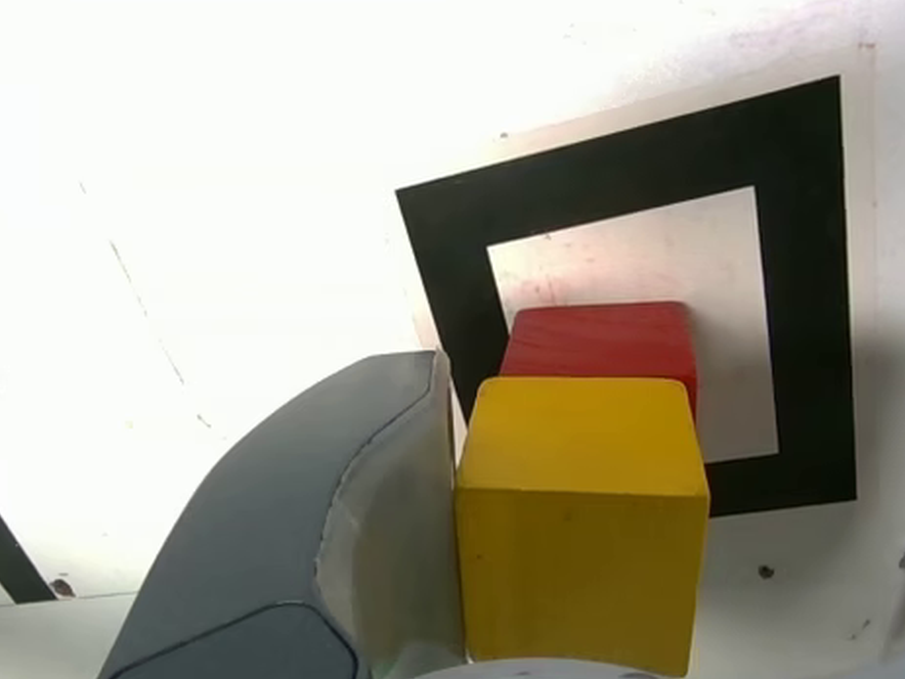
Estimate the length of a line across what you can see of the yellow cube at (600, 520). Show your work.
Actual span ~ 3.9 cm
Endpoints: (456, 508), (705, 530)
Span in the image = sqrt((705 - 456)**2 + (530 - 508)**2) = 250 px
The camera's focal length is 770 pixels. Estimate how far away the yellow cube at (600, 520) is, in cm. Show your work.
Distance = focal length * actual span / span in the image = 770 * 3.9 / 250 = 12.0 cm
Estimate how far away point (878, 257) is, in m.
0.17
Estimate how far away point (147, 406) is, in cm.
22.7
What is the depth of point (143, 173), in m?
0.19
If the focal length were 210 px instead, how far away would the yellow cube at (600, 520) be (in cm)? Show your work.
Distance = focal length * actual span / span in the image = 210 * 3.9 / 250 = 3.3 cm
